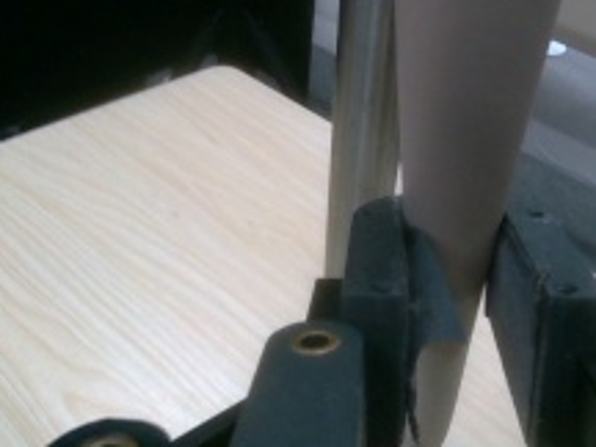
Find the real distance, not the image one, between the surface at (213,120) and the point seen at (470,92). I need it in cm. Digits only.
57.5
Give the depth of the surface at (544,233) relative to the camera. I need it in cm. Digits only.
8.6
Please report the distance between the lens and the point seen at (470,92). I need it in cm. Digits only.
7.1
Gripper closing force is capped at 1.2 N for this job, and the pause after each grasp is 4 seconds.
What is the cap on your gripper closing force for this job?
The closing force is capped at 1.2 N.
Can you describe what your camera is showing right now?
My dark gripper jaws are in the foreground, on either side of a smooth, pale grayish object that narrows toward the bottom. Behind it are a metallic post and a light surface with a wood-grain pattern. The background is mostly dark, with some gray areas on the right.
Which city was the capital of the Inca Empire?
Cusco was the capital of the Inca Empire.
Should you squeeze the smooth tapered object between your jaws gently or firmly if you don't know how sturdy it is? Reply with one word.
Gently
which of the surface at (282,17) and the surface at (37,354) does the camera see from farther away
surface at (282,17)
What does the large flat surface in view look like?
It is a light tabletop-like surface with a wood-grain pattern and a rounded corner.
